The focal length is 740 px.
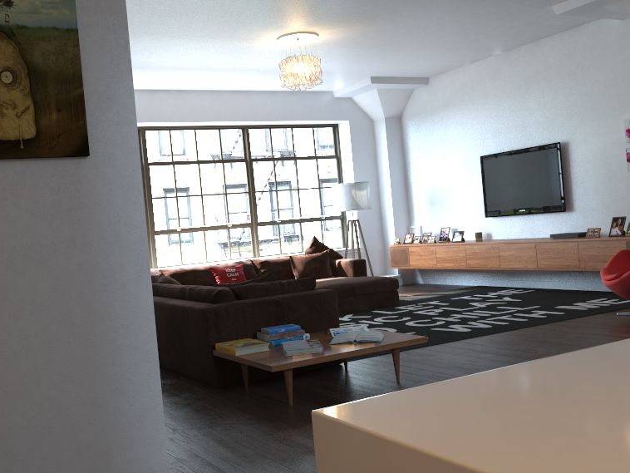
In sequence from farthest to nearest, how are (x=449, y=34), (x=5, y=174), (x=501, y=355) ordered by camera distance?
(x=449, y=34) > (x=501, y=355) > (x=5, y=174)

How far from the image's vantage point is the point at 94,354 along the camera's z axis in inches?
98.8

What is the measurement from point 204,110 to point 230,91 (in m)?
0.48

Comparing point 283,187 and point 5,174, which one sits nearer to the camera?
point 5,174

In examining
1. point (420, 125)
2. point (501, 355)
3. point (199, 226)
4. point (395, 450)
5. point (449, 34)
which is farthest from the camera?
point (420, 125)

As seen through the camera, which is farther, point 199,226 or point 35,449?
point 199,226

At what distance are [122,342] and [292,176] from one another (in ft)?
28.3

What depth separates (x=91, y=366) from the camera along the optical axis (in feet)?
8.21

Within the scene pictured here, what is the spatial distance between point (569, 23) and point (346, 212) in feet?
14.5

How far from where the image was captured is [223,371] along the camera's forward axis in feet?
16.0

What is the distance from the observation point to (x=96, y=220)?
253 cm

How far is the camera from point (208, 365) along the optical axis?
4909 millimetres

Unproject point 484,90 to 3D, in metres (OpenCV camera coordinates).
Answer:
(2.22, -1.92, 9.76)

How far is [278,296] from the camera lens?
17.0ft

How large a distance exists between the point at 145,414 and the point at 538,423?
219cm

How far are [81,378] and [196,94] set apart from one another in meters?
7.90

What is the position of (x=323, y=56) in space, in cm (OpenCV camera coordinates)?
(10, -211, 866)

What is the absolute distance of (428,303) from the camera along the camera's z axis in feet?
28.1

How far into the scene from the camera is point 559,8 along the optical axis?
739cm

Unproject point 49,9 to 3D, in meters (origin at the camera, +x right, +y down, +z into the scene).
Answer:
(-0.89, -0.76, 2.44)

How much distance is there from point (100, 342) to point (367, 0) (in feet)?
16.2

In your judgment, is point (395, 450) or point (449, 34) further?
point (449, 34)

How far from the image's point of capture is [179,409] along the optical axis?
440cm
